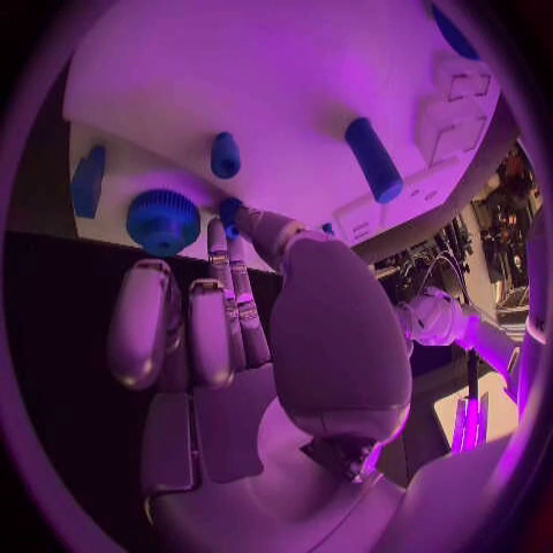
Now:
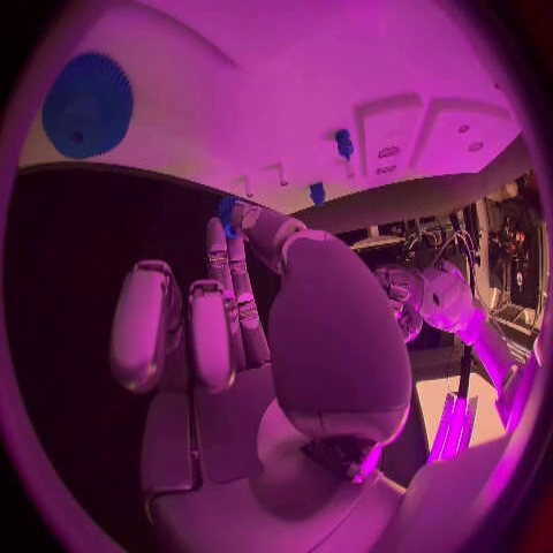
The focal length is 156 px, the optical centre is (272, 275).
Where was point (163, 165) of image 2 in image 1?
[203, 257]
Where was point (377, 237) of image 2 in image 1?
[374, 273]
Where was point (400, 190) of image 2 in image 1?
[379, 239]
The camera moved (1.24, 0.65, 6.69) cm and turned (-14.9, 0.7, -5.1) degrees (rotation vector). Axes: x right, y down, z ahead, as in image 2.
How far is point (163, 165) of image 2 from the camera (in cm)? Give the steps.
Match in image 1: (203, 257)
Lens distortion: too large to triangulate
Depth ≈ 10.6 cm
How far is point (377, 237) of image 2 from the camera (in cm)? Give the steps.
Match in image 1: (374, 273)
Lens distortion: too large to triangulate
Depth ≈ 123.3 cm
